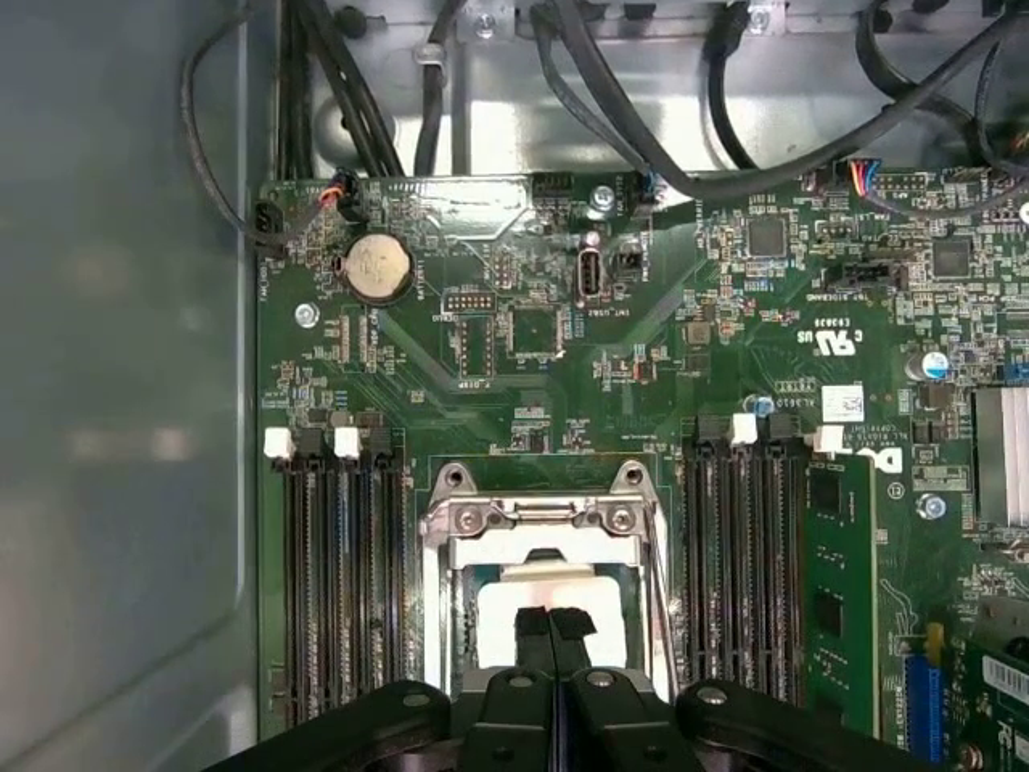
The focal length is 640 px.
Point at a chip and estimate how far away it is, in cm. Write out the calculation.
Location: (952, 253)
Edge pixels: (952, 237), (952, 277)
Apparent size = 277 − 237 = 40 px
True size ≈ 1.3 cm
Depth = focal length × true size ÷ apparent size = 640 × 1.3 ÷ 40 = 20.8 cm
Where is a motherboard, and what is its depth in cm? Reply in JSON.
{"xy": [727, 430], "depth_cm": 18.6}
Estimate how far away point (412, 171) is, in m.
0.220
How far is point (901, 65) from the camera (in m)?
0.217
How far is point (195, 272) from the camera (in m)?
0.171
